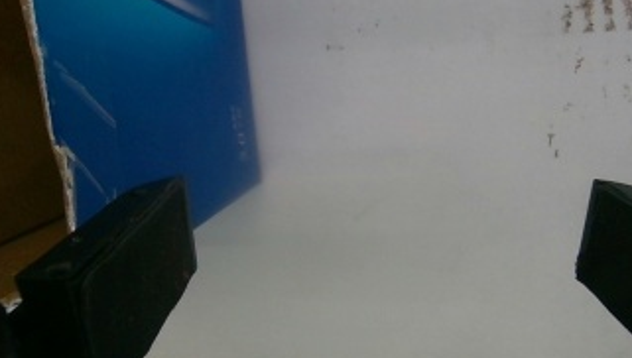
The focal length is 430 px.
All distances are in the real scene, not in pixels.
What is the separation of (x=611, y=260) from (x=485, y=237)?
7.54 inches

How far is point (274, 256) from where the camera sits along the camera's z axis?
0.293 m

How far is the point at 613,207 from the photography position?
81 mm

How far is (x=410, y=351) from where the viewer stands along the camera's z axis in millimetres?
293

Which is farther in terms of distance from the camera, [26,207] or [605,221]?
[26,207]

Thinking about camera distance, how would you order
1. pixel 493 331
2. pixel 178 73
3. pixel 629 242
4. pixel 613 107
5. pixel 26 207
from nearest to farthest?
pixel 629 242 < pixel 178 73 < pixel 26 207 < pixel 613 107 < pixel 493 331

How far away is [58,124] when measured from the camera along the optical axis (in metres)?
0.114

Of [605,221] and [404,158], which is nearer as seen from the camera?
[605,221]

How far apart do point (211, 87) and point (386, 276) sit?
0.164 m

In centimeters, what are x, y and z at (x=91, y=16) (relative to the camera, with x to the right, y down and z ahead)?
(-6.6, -4.8, 12.8)

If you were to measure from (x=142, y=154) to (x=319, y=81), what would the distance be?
13.6cm

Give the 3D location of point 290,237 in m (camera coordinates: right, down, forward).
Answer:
(-0.017, 0.038, 0.288)

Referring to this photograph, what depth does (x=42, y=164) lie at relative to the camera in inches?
8.78

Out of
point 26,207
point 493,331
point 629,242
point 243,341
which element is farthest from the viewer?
point 243,341

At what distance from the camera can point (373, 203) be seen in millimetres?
274

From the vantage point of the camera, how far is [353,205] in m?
0.276

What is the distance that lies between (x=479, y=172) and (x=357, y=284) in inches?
4.28

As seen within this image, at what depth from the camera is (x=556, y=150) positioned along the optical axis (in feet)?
0.812

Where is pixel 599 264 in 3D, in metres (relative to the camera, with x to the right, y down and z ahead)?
(0.059, 0.018, 0.086)

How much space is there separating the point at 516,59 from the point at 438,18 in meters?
0.052

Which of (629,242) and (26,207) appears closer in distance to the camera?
(629,242)

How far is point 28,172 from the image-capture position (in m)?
0.216

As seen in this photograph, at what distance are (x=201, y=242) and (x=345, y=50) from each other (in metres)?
0.161
